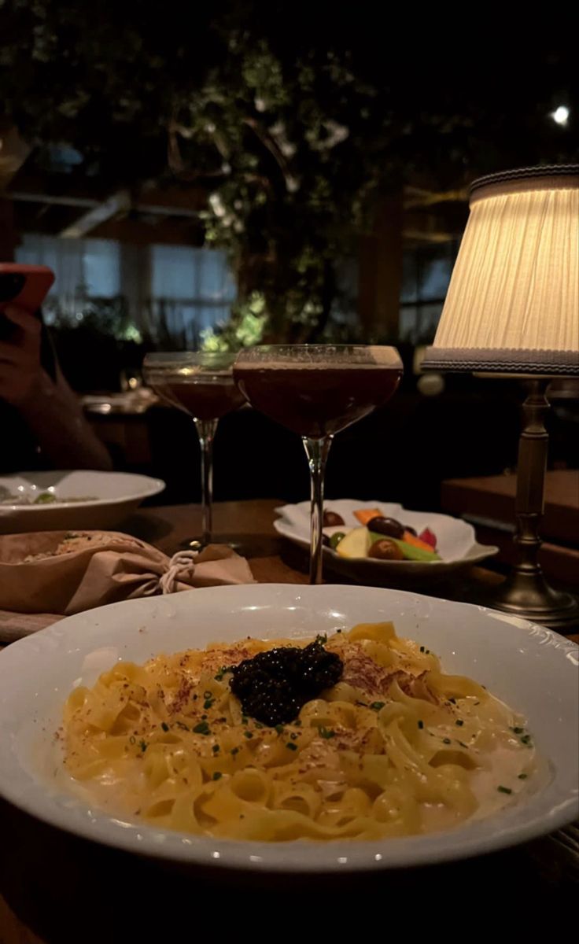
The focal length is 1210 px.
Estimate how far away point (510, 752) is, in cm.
52.6
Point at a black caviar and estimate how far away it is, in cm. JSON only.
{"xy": [284, 680], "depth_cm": 55.4}
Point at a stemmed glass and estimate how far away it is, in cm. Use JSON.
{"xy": [316, 401], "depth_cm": 73.9}
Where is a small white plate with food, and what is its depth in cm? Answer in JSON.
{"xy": [385, 540], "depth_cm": 77.9}
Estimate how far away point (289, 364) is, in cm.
72.0
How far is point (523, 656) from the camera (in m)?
0.580
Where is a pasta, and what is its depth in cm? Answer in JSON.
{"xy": [305, 759], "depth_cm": 51.5}
